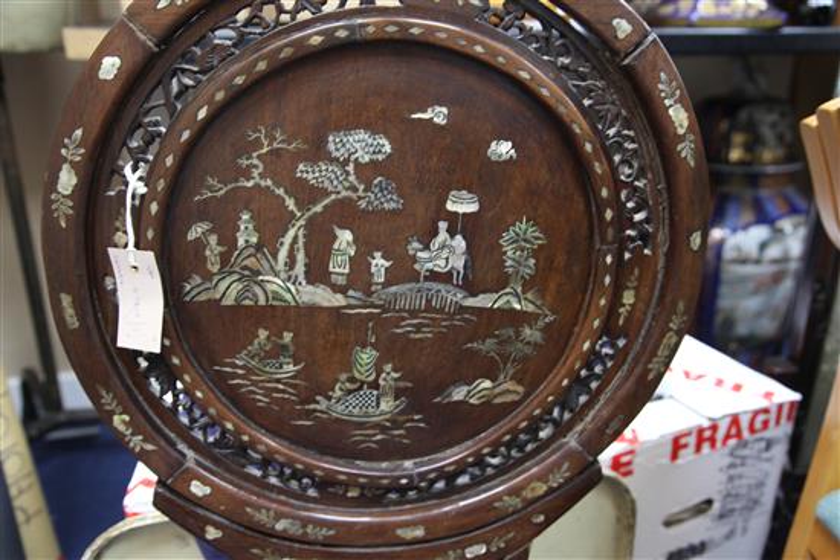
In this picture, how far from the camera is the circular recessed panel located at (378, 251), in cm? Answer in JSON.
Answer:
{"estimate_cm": 84.5}
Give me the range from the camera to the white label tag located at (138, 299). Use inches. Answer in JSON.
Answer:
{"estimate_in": 32.7}
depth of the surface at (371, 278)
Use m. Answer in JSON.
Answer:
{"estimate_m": 0.852}
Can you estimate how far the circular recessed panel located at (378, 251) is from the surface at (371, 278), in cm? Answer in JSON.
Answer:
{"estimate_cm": 2.1}
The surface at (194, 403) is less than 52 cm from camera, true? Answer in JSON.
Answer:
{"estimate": false}
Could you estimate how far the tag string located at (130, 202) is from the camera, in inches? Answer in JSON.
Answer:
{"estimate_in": 31.9}
